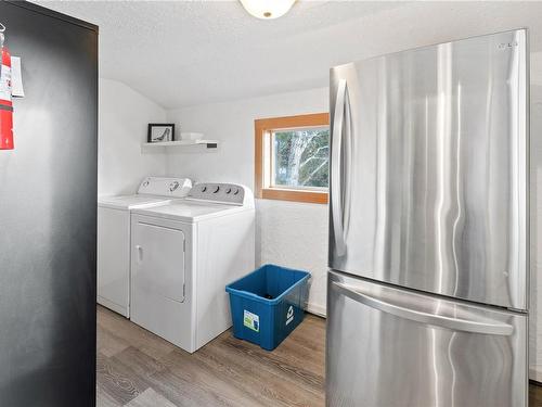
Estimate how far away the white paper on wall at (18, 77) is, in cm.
82.4
